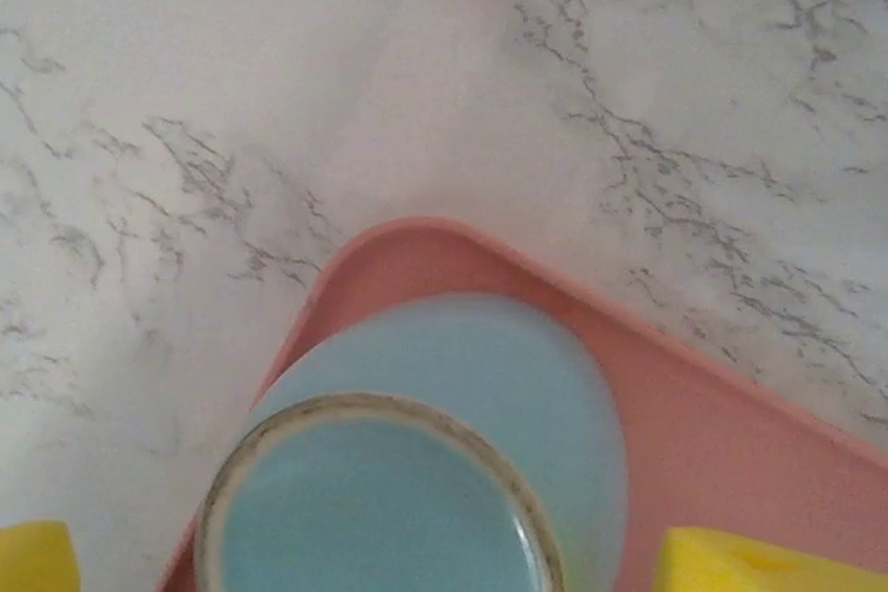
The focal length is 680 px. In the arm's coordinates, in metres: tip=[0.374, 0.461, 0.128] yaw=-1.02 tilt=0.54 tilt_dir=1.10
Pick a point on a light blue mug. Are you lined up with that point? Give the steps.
Light blue mug: at (413, 532)
Going straight down, the gripper lands at: (374, 547)
Error right in the image: about 0.005 m
Error up in the image: about 0.003 m
Image right, in the arm's axes = (cos(yaw), sin(yaw)) = (cos(-1.02), sin(-1.02)) = (0.523, -0.852)
Image up, in the arm's axes = (-sin(yaw), cos(yaw)) = (0.852, 0.523)
Move = error right * image right + error up * image up = 0.005 * (0.523, -0.852) + 0.003 * (0.852, 0.523) = (0.005, -0.003) m
Goal = tip + move = (0.374, 0.461) + (0.005, -0.003) = (0.379, 0.458) m
Length of the move = sqrt(0.005^2 + (-0.003)^2) = 0.006 m
Lined up (within 0.02 m)? 0.006 < 0.02, so yes
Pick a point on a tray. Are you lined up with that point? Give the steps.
Tray: at (727, 455)
Going straight down, the gripper lands at: (374, 547)
Error right in the image: about 0.065 m
Error up in the image: about -0.003 m
Image right, in the arm's axes = (cos(yaw), sin(yaw)) = (cos(-1.02), sin(-1.02)) = (0.523, -0.852)
Image up, in the arm's axes = (-sin(yaw), cos(yaw)) = (0.852, 0.523)
Move = error right * image right + error up * image up = 0.065 * (0.523, -0.852) + (-0.003) * (0.852, 0.523) = (0.031, -0.057) m
Goal = tip + move = (0.374, 0.461) + (0.031, -0.057) = (0.405, 0.404) m
Length of the move = sqrt(0.031^2 + (-0.057)^2) = 0.065 m
Lined up (within 0.02 m)? 0.065 >= 0.02, so no
